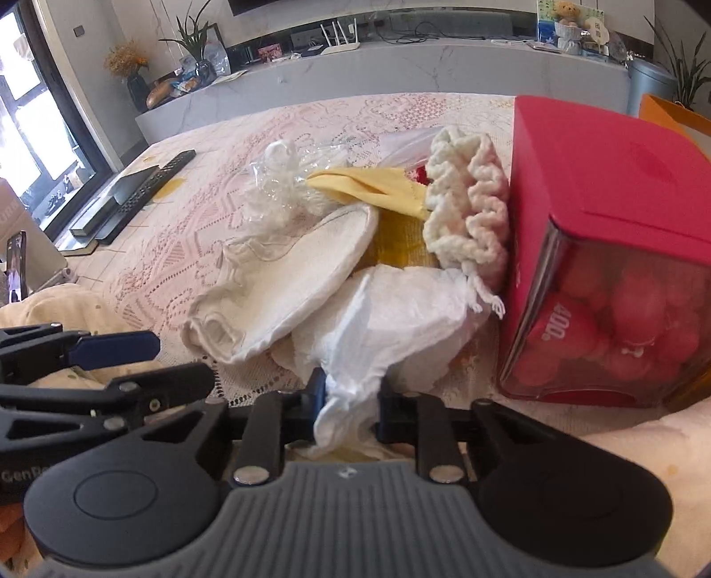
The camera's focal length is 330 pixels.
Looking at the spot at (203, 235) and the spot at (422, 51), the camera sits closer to the spot at (203, 235).
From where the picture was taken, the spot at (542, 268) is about 0.093 metres away.
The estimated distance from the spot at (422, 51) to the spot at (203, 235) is 1.459 metres.
